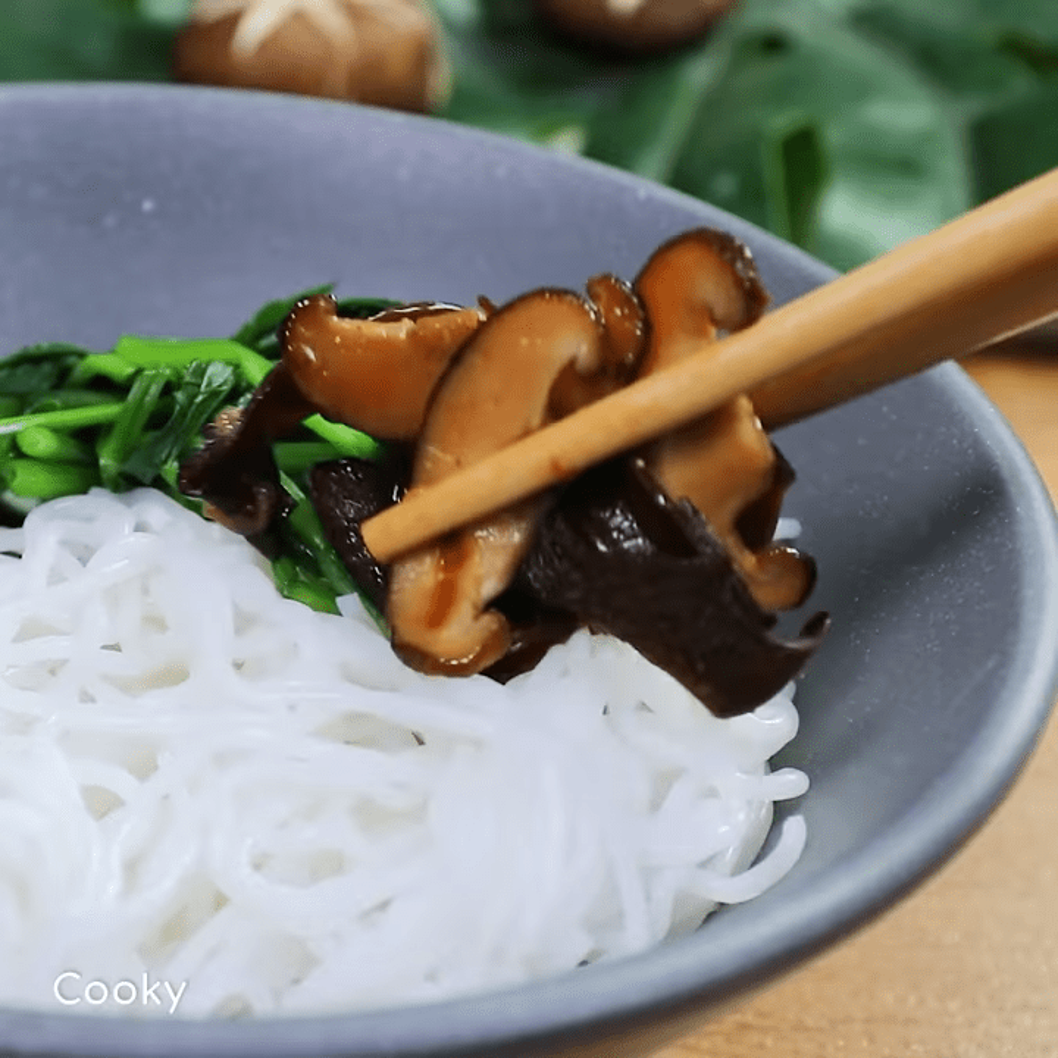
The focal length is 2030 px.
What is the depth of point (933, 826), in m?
0.216
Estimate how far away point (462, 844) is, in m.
0.243
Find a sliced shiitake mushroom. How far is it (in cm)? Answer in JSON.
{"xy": [463, 440], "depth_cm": 24.8}
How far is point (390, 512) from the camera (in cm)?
24.9
